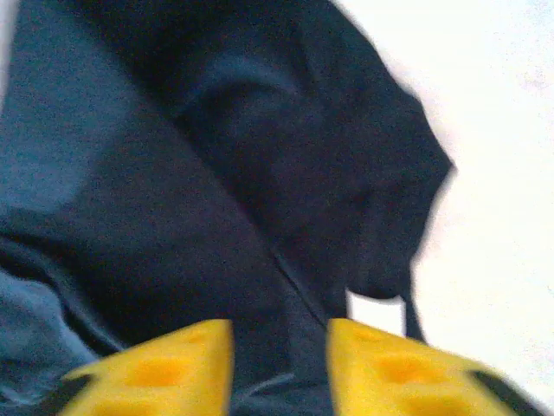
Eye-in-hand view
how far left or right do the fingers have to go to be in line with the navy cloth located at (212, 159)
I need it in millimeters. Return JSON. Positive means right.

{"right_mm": -30}

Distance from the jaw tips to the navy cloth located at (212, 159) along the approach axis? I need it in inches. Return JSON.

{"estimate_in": 3.4}

